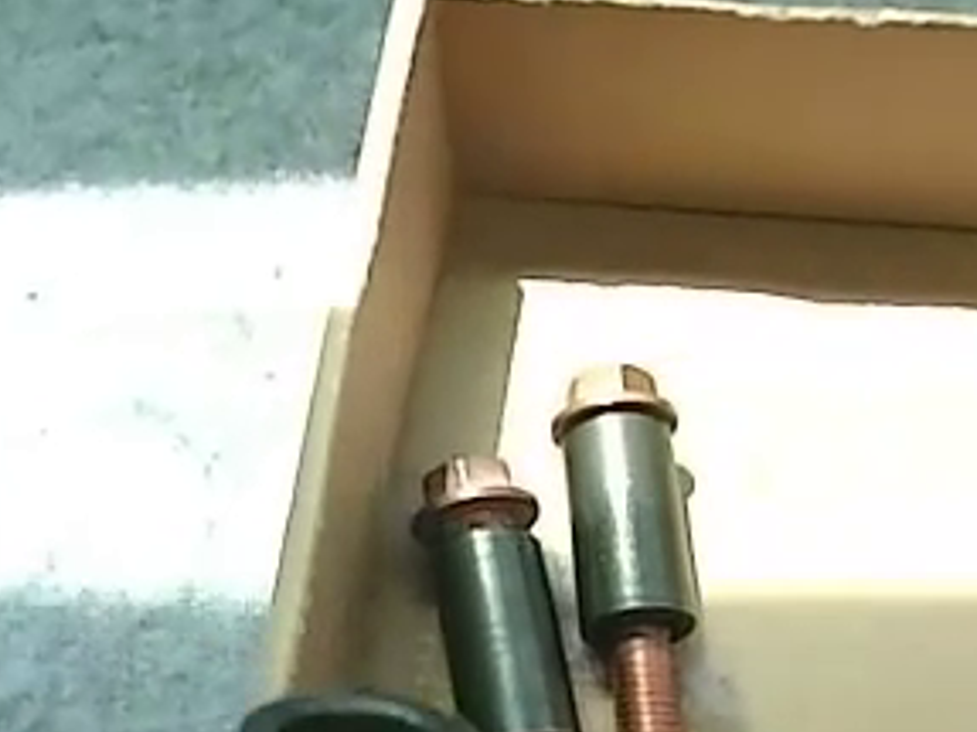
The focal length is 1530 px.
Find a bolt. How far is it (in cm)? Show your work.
Pixel: (634, 560)
Edge pixels: (581, 608), (695, 592)
Span in pixels = sqrt((695 - 581)^2 + (608 - 592)^2) = 115 px
Physical span: about 1.8 cm
Depth = focal length * physical span / span in pixels = 1530 * 1.8 / 115 = 23.9 cm
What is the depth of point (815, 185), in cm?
26.9
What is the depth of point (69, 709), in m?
0.245
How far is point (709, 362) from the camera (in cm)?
26.6
